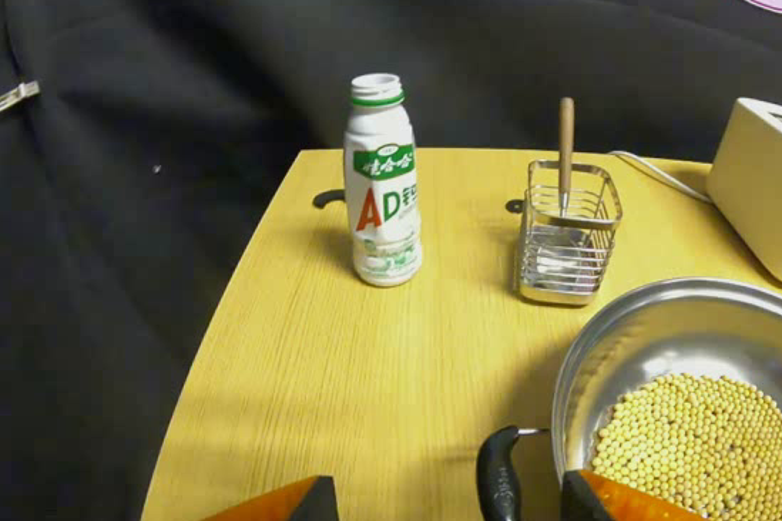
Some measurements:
Direction in the image for moving the white bottle at (378, 134) to the shiny steel pot at (701, 326)? Answer up or down.
down
Is the white bottle at (378, 134) too wide for the fingers, given they open to 10 cm?
no
Someone wants to drag the white bottle at (378, 134) to the shiny steel pot at (701, 326). Do they drag it right or left in the picture?
right
